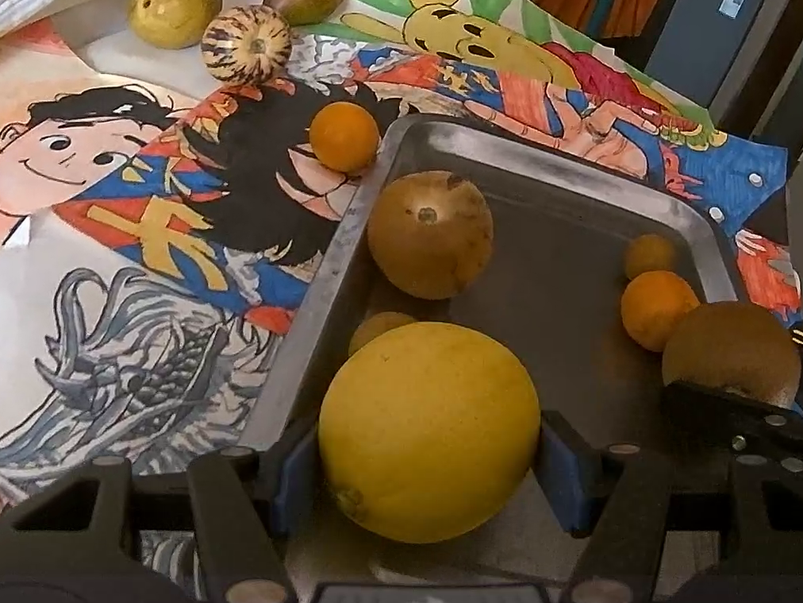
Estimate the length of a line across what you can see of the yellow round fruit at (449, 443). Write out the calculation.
Physical size ≈ 4.8 cm
Edge pixels: (331, 384), (521, 480)
Size in the image = √((521 - 331)² + (480 - 384)²) = 213 px
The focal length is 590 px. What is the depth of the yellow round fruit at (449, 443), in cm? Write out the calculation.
Depth = focal length × physical size / size in the image = 590 × 4.8 / 213 = 13.3 cm
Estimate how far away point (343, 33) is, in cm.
43.5
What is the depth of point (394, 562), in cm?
15.2
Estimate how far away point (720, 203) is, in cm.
35.7
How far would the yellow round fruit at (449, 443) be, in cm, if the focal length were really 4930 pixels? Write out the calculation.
Depth = focal length × physical size / size in the image = 4930 × 4.8 / 213 = 111.1 cm
